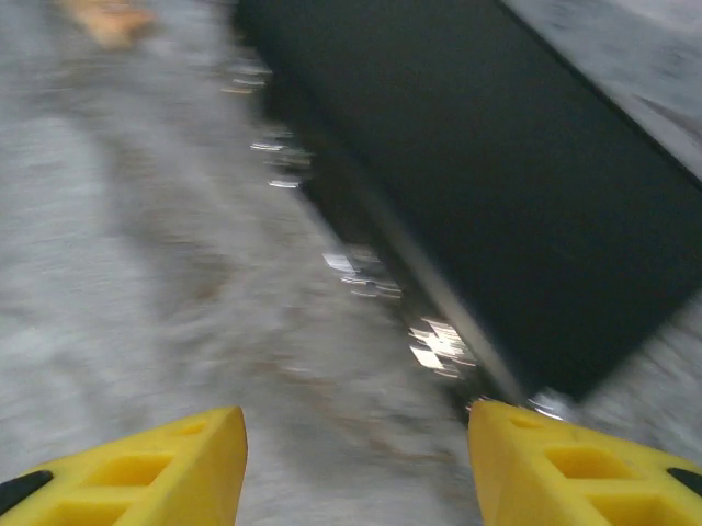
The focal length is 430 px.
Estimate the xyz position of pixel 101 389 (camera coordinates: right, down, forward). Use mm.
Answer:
(-118, 59, 199)

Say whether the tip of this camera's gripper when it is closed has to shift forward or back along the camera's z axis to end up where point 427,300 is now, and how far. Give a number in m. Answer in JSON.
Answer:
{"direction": "forward", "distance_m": 0.098}

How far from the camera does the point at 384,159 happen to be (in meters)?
0.212

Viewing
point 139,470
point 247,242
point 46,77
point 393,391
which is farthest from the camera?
point 46,77

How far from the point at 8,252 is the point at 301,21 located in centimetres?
20.6

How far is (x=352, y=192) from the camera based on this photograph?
20.9 centimetres

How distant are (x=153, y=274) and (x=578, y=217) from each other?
0.743 feet

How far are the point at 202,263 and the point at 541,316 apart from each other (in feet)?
0.576

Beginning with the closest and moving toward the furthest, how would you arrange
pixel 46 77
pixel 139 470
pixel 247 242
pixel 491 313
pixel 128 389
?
pixel 139 470, pixel 491 313, pixel 128 389, pixel 247 242, pixel 46 77

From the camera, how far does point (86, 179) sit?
0.251 meters

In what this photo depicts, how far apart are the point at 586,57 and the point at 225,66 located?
349 mm

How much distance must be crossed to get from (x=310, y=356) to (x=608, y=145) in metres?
0.214

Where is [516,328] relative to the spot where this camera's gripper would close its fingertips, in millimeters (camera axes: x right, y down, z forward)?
(68, -8, 86)

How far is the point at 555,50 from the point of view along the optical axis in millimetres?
295

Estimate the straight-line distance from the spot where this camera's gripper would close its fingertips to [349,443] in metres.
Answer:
0.126

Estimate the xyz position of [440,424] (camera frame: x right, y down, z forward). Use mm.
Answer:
(45, 84, 221)

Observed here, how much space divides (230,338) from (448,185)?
13.5 centimetres

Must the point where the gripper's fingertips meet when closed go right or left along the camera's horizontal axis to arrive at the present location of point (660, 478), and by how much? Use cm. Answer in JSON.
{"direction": "right", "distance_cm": 4.3}

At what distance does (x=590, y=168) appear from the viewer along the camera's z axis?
9.45 inches

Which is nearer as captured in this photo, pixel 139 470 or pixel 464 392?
pixel 139 470

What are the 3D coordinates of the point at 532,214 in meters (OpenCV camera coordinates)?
(0.090, -0.025, 0.214)

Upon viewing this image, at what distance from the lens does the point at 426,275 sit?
188 mm

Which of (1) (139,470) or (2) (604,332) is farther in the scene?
(2) (604,332)

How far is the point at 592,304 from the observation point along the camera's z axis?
0.635 ft

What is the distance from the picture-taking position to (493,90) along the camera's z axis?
0.843 feet

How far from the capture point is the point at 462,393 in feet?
0.639

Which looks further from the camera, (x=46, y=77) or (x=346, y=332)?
(x=46, y=77)
